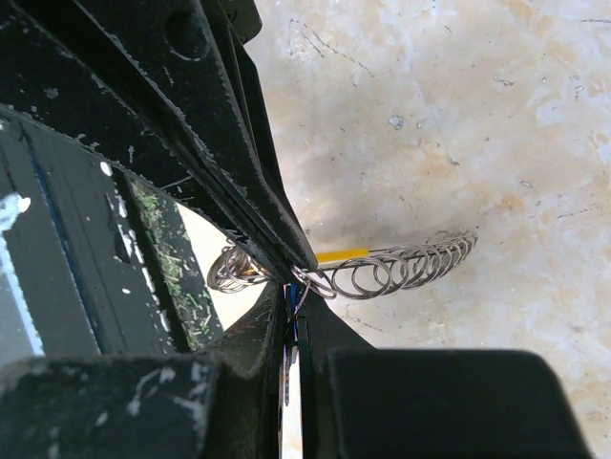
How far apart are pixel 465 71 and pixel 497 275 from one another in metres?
0.125

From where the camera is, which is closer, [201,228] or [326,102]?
[326,102]

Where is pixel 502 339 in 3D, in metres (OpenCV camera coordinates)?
(0.121, 0.066, 0.228)

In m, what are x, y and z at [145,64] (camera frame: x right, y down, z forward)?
(-0.031, -0.032, 0.072)

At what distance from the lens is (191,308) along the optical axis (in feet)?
0.966

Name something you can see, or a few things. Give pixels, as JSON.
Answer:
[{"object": "yellow tag", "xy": [342, 254]}]

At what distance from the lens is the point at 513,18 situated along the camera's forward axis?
0.215 m

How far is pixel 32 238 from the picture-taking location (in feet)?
0.980

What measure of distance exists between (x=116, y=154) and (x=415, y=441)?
0.079 meters

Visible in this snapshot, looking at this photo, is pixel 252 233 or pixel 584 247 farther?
pixel 584 247

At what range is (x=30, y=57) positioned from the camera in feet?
0.209

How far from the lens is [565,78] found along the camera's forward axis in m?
0.210

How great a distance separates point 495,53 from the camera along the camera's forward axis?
0.218 meters

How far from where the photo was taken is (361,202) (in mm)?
242

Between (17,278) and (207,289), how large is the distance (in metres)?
0.163

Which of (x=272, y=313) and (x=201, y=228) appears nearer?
(x=272, y=313)

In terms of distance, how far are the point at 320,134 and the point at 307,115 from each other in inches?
0.60

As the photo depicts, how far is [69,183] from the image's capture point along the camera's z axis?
0.957 ft
